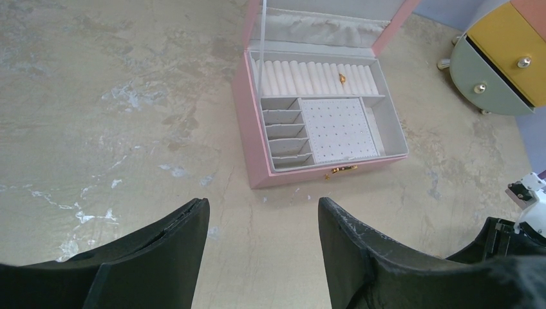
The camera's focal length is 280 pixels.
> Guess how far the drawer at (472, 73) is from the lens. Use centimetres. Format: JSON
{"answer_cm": 58.1}
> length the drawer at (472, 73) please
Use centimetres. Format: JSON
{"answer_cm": 18.3}
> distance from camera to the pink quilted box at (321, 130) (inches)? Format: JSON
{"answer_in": 14.8}
